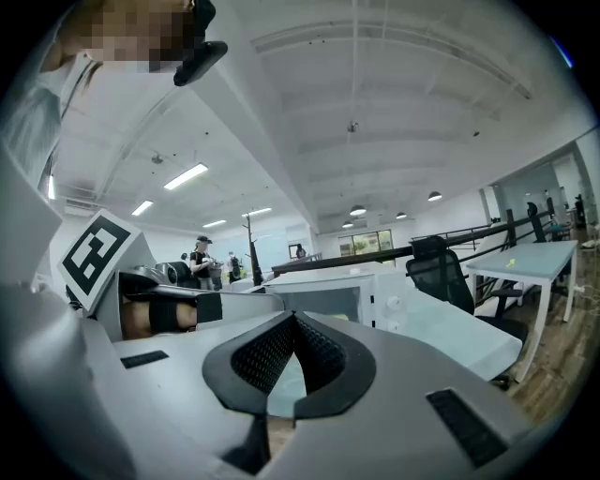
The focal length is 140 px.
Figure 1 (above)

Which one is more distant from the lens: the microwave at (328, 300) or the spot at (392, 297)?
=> The microwave at (328, 300), it's more distant.
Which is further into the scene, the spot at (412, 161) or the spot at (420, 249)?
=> The spot at (412, 161) lies farther out.
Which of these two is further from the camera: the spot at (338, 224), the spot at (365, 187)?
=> The spot at (338, 224) is the farther one.
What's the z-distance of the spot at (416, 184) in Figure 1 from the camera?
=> The spot at (416, 184) in Figure 1 sits about 424 cm away.
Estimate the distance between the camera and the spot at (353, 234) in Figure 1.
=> 581 cm.
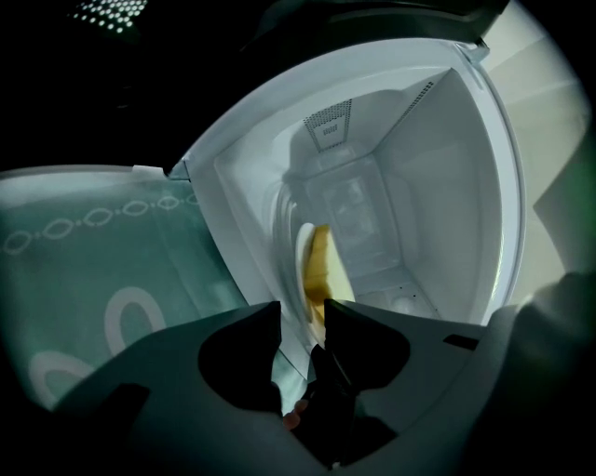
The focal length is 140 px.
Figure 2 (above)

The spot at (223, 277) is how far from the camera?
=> Its depth is about 12 cm.
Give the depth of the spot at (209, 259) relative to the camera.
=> It's about 11 cm away.
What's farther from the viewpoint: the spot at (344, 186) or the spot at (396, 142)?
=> The spot at (344, 186) is further.
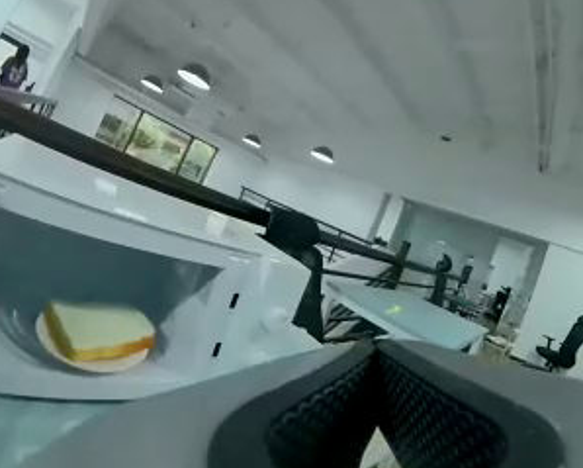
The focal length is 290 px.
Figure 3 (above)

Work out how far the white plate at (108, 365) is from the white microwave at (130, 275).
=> Around 24 cm.
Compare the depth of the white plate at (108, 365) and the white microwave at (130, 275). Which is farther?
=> The farther one is the white microwave.
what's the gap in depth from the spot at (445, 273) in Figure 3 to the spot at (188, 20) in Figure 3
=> by 133 cm
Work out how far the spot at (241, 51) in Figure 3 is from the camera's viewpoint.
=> About 450 cm from the camera.
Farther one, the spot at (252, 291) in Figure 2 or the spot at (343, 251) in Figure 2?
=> the spot at (343, 251) in Figure 2
